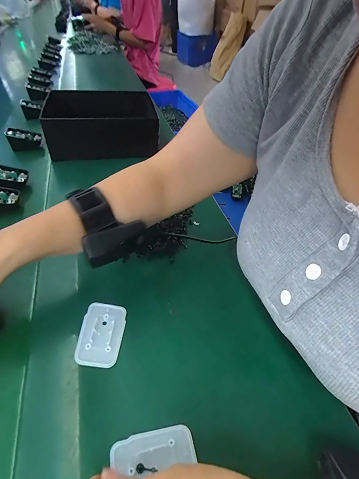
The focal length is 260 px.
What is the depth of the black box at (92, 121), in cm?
60.1
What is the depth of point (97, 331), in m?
0.287
